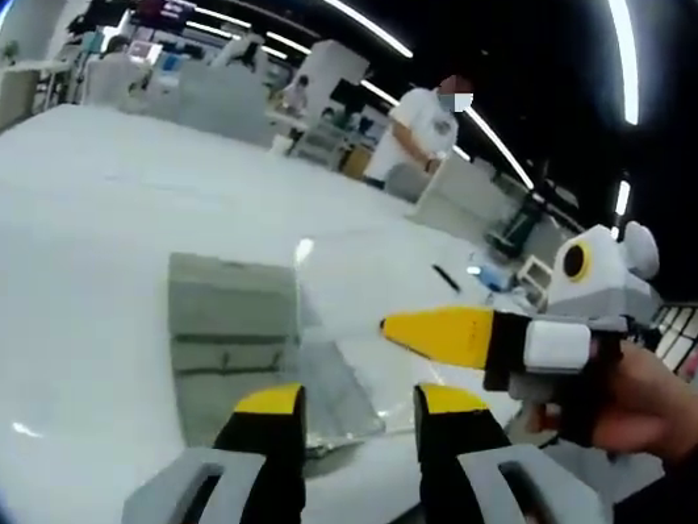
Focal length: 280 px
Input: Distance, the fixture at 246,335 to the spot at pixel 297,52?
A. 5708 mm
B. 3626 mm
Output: A
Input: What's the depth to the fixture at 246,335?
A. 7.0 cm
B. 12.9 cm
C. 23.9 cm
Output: C
